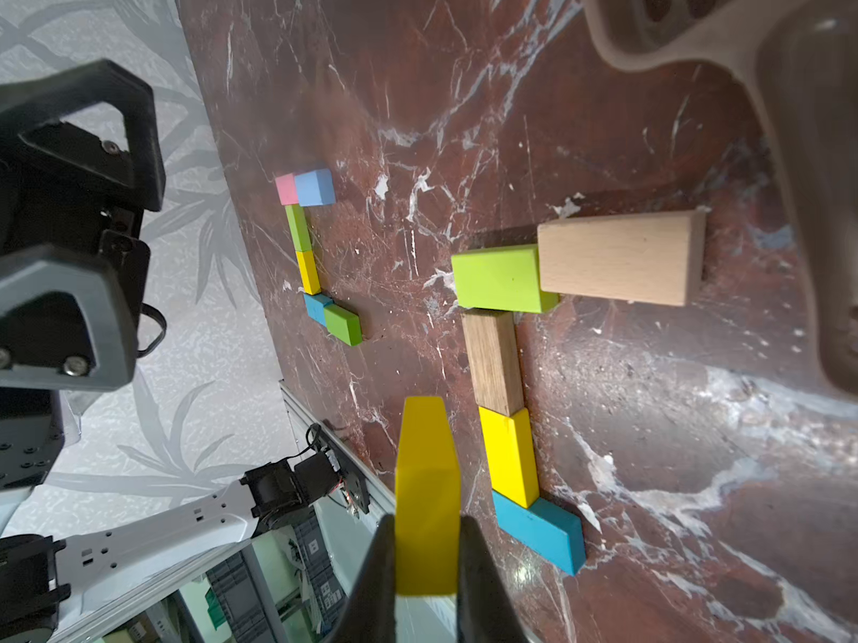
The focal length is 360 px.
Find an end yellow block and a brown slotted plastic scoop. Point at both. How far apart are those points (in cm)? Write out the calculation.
End yellow block: pixel (428, 480), depth: about 8.4 cm
Brown slotted plastic scoop: pixel (810, 52), depth: about 8.5 cm
Difference in the image plane: about 13.0 cm
Depth difference = 8.5 - 8.4 = 0.1 cm
Distance = sqrt(difference in the image plane^2 + depth difference^2) = sqrt(13.0^2 + 0.1^2) = 13.0 cm
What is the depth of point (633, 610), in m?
0.204
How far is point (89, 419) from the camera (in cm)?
66.2
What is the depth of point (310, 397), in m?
0.652
